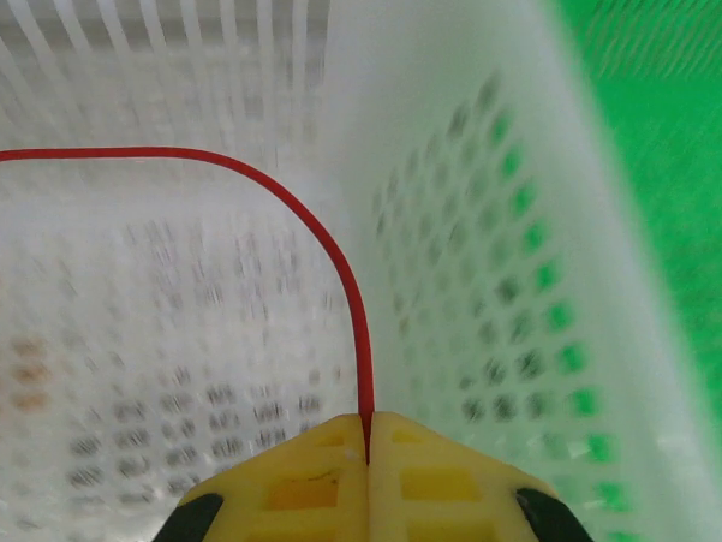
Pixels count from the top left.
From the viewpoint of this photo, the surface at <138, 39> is 14 centimeters away.
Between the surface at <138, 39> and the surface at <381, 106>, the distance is 8 centimeters.
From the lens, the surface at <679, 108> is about 25 centimeters away.
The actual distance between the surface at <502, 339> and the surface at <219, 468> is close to 11 centimeters.
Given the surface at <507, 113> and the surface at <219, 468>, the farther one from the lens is the surface at <219, 468>.
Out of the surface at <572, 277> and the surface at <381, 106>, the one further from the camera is the surface at <381, 106>.
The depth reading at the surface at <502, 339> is 14 centimeters.
